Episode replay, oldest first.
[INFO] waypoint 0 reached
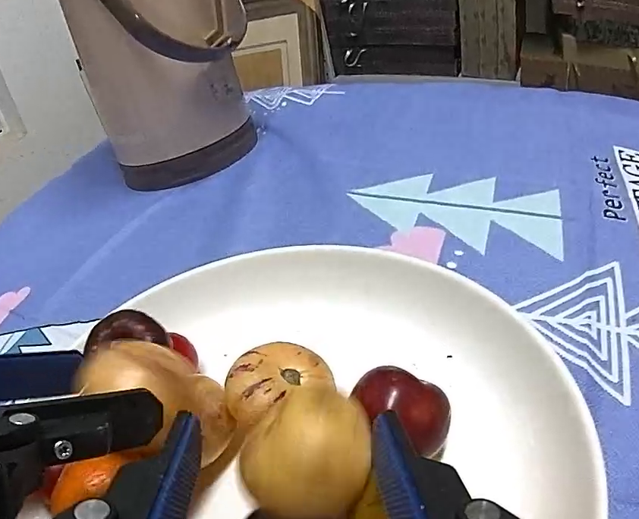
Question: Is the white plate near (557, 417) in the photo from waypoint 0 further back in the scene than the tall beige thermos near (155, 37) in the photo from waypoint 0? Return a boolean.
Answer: false

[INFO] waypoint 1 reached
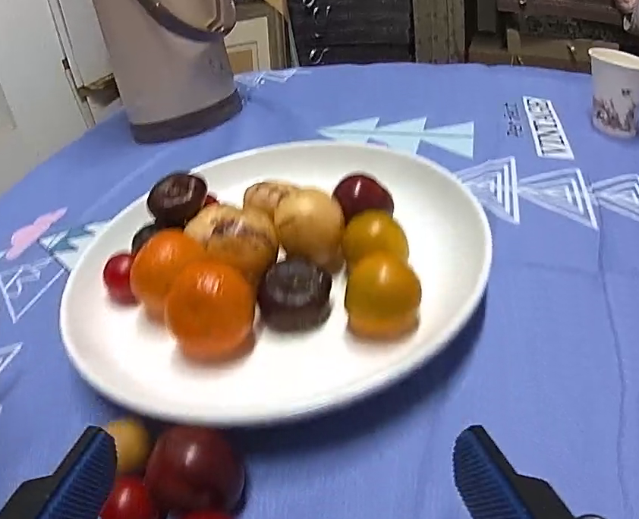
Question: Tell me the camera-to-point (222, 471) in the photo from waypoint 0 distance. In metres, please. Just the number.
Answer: 0.184

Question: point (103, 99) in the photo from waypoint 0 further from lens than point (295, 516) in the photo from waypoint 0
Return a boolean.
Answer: true

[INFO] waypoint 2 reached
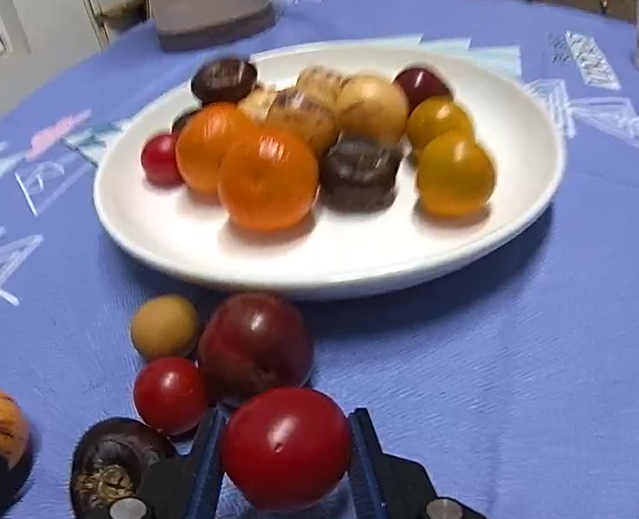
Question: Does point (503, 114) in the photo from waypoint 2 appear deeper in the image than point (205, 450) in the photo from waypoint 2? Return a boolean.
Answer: true

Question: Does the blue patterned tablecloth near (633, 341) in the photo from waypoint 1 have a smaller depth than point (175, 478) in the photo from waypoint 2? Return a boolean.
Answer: false

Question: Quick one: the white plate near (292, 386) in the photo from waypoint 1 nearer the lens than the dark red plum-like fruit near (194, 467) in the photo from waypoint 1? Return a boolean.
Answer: false

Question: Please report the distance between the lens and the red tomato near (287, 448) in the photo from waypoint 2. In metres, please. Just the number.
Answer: 0.100

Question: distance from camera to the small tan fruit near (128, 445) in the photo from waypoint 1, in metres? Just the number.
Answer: 0.181

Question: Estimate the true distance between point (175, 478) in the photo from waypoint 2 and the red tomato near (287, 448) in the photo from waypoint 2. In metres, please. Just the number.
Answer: 0.027

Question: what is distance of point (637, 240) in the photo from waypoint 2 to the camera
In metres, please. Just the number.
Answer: 0.205

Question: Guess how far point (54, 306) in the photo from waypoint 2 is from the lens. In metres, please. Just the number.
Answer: 0.216

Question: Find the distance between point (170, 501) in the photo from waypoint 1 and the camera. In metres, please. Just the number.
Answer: 0.154

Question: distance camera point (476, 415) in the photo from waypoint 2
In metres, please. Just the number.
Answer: 0.151

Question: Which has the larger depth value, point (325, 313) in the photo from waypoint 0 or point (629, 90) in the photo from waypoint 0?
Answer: point (629, 90) in the photo from waypoint 0

